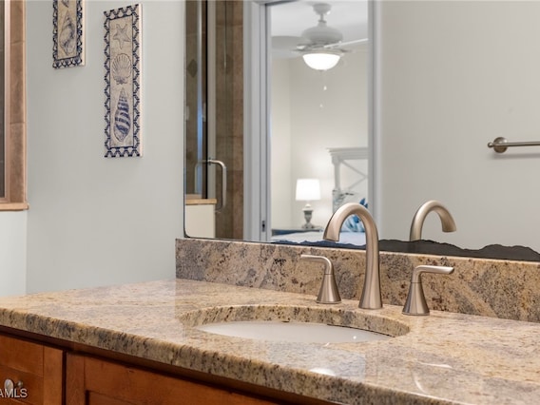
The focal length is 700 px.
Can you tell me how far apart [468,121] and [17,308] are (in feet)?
3.17

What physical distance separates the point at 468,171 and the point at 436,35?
29cm

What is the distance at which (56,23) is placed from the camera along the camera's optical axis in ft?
7.22

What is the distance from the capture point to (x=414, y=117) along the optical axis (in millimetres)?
1447

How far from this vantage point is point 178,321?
50.1 inches

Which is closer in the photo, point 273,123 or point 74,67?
point 273,123

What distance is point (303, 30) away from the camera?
5.36ft

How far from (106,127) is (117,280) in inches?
17.6

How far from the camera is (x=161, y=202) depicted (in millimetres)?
1948

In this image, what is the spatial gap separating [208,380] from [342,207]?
1.49ft

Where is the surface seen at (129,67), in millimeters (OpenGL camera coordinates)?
(-398, 381, -1993)

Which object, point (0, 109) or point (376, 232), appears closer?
point (376, 232)

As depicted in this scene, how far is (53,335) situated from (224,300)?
368mm

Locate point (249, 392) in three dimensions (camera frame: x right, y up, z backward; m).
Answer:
(-0.03, -0.28, -1.04)

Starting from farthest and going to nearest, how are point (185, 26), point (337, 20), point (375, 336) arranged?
point (185, 26)
point (337, 20)
point (375, 336)

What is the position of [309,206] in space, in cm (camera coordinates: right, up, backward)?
(9, -1, -163)

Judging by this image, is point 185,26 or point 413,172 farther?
point 185,26

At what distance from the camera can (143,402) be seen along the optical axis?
117 centimetres

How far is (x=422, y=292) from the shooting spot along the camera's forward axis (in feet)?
4.43

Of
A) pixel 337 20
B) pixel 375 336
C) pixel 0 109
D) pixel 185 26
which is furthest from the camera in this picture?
pixel 0 109

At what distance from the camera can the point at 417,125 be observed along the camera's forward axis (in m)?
1.44

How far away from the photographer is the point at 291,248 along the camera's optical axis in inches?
65.0

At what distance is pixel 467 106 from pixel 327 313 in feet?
1.62
